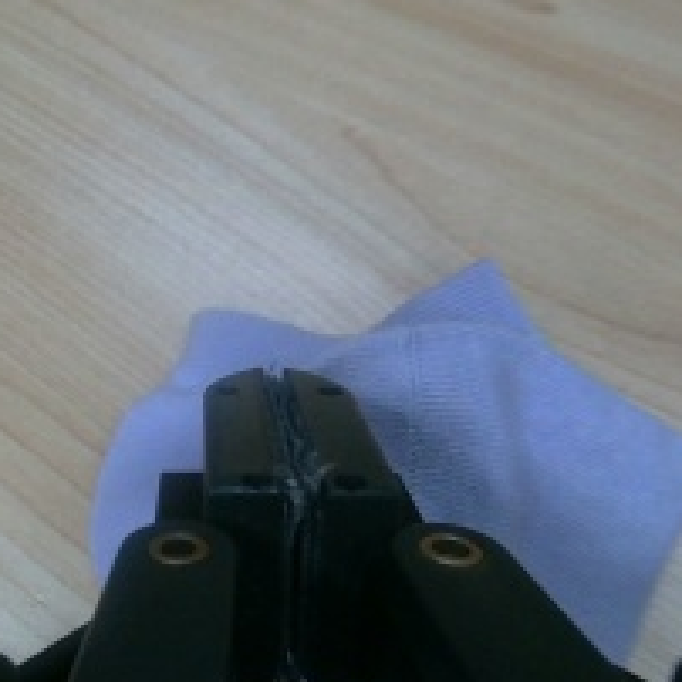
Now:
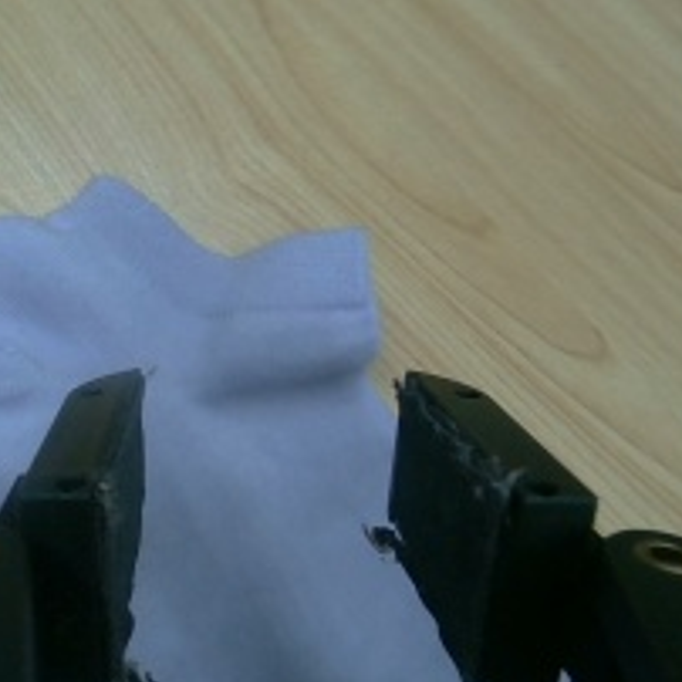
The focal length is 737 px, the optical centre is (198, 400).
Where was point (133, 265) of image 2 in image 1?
hidden
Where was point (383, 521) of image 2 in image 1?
out of view
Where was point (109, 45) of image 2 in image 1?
[232, 278]
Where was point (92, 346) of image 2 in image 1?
hidden
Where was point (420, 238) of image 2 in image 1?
[660, 379]
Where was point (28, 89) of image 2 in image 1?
[170, 367]
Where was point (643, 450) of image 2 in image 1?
out of view
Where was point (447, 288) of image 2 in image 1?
out of view
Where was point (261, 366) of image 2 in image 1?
hidden
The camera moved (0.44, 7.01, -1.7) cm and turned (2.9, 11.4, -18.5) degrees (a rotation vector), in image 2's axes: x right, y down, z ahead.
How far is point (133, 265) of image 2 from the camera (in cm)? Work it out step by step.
In image 1: hidden, so can't triangulate
Depth by eye ≈ 16.4 cm
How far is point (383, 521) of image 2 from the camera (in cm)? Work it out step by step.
In image 1: out of view, so can't triangulate
Depth by eye ≈ 15.6 cm
